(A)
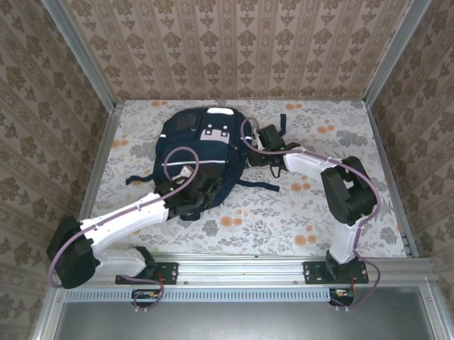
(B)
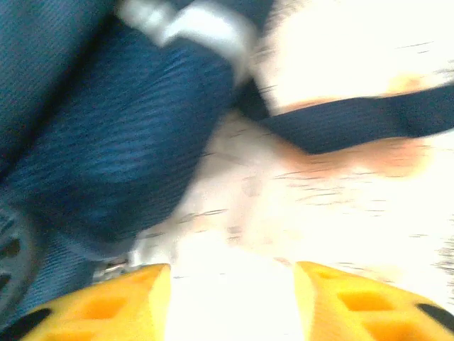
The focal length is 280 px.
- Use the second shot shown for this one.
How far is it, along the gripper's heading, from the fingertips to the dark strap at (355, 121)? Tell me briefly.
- Roughly 70 mm ahead of the tips.
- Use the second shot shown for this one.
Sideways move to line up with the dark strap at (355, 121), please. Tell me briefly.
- 65 mm to the right to line up with the dark strap at (355, 121).
